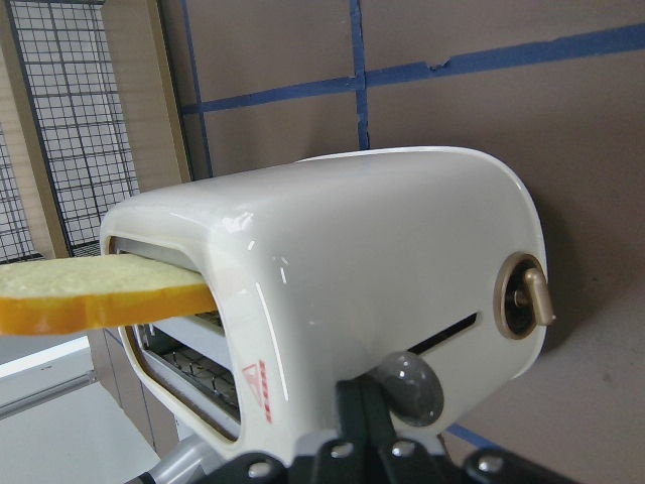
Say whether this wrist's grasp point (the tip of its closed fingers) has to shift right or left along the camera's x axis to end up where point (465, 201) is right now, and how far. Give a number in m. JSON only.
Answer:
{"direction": "right", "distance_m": 0.049}

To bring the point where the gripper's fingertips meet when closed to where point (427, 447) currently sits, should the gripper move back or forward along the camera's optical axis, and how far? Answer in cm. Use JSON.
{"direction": "back", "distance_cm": 4.3}

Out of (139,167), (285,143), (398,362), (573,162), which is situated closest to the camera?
(398,362)

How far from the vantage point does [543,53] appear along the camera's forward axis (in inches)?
8.63

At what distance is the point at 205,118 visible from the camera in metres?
0.491

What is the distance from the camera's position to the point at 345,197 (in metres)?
0.181

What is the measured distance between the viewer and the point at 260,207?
0.168 meters

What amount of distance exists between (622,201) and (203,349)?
7.91 inches

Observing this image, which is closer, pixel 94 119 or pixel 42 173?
pixel 42 173

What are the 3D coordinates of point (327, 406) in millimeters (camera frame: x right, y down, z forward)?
(-1, 55, 154)

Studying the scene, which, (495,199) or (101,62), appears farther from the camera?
(101,62)

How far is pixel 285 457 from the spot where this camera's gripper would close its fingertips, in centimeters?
3.1

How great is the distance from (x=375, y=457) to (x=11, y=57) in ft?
1.590

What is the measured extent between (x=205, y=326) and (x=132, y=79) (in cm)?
47.6

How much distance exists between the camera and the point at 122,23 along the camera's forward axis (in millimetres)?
553

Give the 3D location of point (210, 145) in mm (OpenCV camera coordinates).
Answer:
(-127, -100, 499)

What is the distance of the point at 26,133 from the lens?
43.9 cm

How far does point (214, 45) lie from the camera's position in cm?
44.3

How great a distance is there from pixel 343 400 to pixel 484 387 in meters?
0.094

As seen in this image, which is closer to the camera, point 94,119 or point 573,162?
point 573,162

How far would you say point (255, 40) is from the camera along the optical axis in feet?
1.283

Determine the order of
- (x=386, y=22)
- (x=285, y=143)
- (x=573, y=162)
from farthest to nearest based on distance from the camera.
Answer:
(x=285, y=143) → (x=386, y=22) → (x=573, y=162)

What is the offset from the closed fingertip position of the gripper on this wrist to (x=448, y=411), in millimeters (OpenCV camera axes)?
(39, 12, 35)

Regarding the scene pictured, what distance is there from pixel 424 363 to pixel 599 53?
0.156m

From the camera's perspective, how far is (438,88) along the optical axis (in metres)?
0.268

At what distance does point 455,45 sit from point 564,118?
0.073 m

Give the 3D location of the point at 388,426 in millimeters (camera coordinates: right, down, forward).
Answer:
(16, 51, 126)
